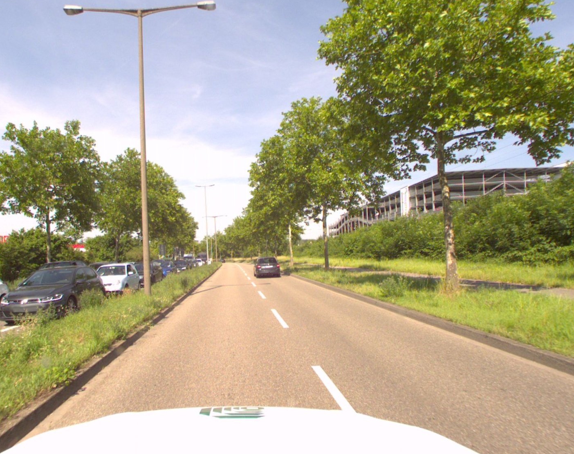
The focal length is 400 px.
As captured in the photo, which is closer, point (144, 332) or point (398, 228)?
point (144, 332)

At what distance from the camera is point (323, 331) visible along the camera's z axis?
772 cm

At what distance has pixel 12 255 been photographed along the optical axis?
30.4 meters

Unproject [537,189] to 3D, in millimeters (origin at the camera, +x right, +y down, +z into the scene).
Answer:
(13648, -1957, 24935)

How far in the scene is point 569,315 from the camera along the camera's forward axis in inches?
264

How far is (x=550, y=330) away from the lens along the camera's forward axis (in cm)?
651

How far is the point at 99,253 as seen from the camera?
5595 centimetres

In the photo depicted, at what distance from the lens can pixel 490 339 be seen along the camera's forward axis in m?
6.86

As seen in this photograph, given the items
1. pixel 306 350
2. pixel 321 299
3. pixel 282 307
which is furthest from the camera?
pixel 321 299

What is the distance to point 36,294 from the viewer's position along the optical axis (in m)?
9.01

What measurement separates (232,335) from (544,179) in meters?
28.8

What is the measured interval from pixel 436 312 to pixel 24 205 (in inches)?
847

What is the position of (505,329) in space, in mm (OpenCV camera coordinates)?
(3428, 1658, 6909)

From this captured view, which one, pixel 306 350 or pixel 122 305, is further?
pixel 122 305

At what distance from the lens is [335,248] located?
215 ft

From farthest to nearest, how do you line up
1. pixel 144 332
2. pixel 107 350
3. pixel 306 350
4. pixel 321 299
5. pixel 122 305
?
pixel 321 299
pixel 122 305
pixel 144 332
pixel 306 350
pixel 107 350

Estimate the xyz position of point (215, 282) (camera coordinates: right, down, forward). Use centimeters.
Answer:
(-435, 324, 2272)

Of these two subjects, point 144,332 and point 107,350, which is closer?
point 107,350

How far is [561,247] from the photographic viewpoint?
21.9m

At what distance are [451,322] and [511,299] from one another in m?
2.27

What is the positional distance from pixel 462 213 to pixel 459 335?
28.4m

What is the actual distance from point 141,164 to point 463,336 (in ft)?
34.9

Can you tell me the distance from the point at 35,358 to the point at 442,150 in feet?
38.4
